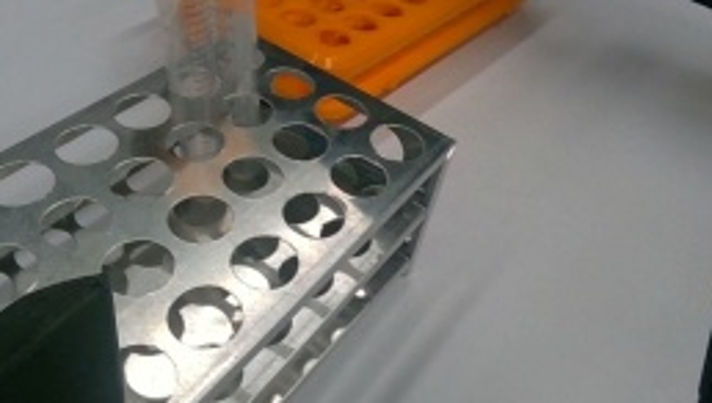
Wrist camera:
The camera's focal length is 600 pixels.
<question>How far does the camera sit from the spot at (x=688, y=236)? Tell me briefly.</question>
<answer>Approximately 12.2 inches.</answer>
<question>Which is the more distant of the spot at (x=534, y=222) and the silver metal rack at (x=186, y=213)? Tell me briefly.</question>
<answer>The spot at (x=534, y=222) is farther.</answer>
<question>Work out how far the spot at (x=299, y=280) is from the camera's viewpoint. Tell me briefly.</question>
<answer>That's 6.4 inches.</answer>
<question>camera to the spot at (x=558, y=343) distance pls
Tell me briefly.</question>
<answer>9.9 inches or so.</answer>
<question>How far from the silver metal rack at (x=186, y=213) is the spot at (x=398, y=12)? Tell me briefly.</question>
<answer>I'd say 7.9 inches.</answer>
